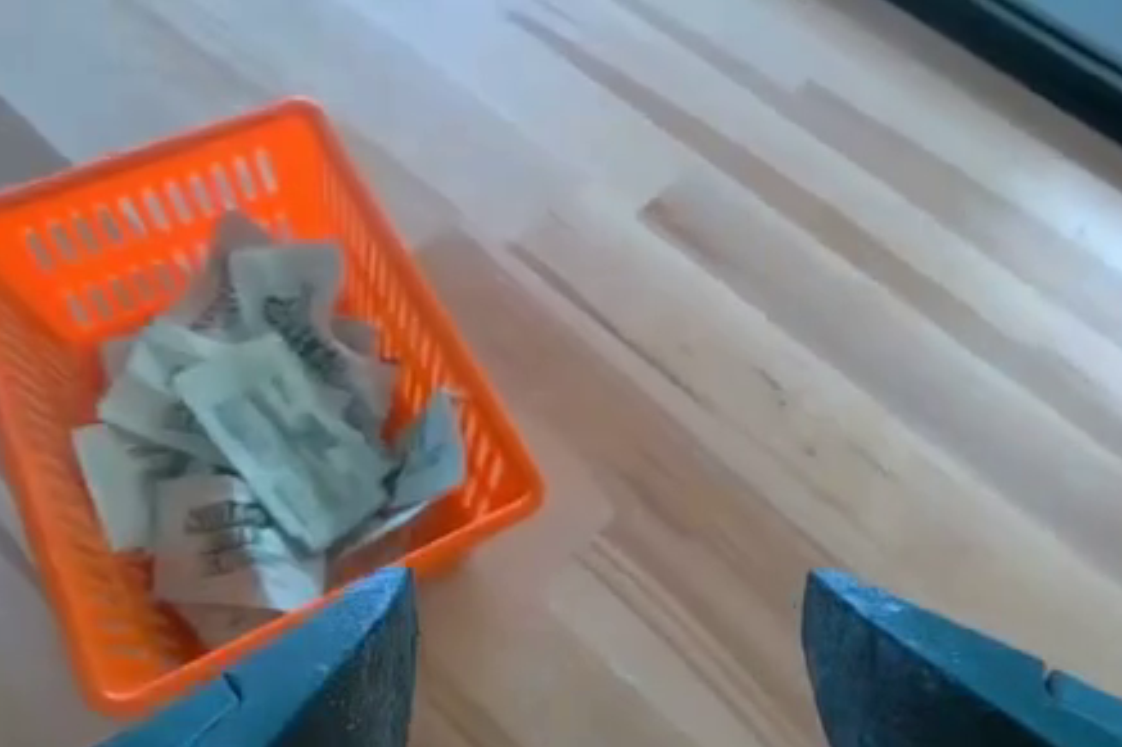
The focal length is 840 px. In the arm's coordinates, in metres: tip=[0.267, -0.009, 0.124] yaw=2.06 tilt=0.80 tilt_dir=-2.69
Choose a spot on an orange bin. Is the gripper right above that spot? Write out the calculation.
Orange bin: pixel (70, 252)
Where the gripper would land: (557, 736)
Error right in the image ≈ -0.147 m
Error up in the image ≈ 0.129 m
Image right, in the arm's axes = (cos(yaw), sin(yaw)) = (cos(2.06), sin(2.06)) = (-0.470, 0.883)
Image up, in the arm's axes = (-sin(yaw), cos(yaw)) = (-0.883, -0.470)
Move = error right × image right + error up × image up = -0.147 × (-0.470, 0.883) + 0.129 × (-0.883, -0.470) = (-0.045, -0.190) m
New position = tip + move = (0.267, -0.009) + (-0.045, -0.190) = (0.222, -0.199) m
Distance to move = √((-0.045)² + (-0.190)²) = 0.195 m
Lined up (within 0.02 m)? 0.195 ≥ 0.02, so no
